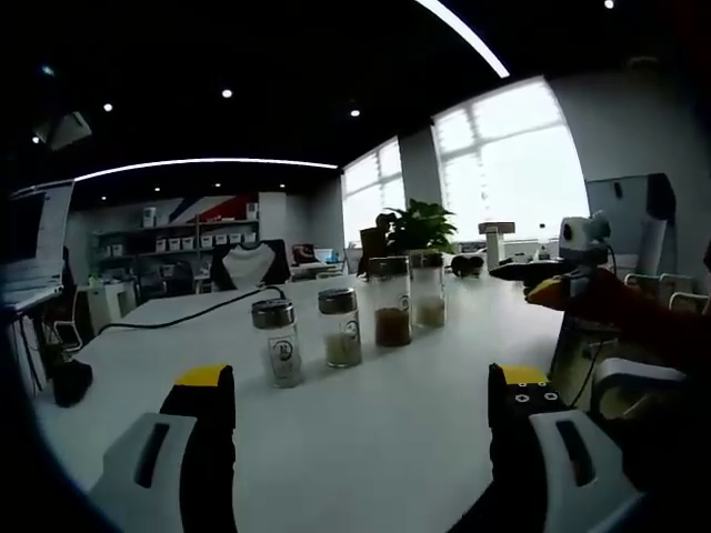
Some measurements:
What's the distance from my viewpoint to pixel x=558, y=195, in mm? 1544 mm
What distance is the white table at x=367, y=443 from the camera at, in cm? 12.6 cm
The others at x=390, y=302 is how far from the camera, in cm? 30.0 cm
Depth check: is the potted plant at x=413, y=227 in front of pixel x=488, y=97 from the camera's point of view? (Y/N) Y
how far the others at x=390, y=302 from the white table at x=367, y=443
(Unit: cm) 19.2 cm
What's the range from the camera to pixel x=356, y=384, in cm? 21.0 cm
